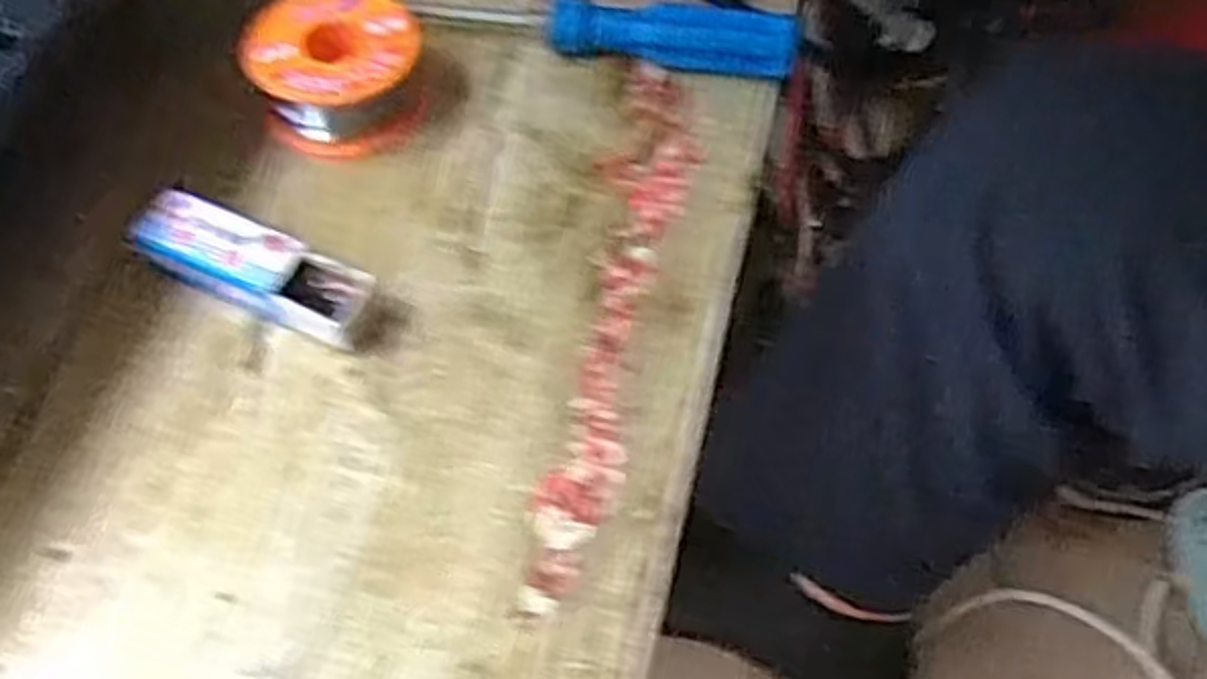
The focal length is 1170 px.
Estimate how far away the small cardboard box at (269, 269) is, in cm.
35.8
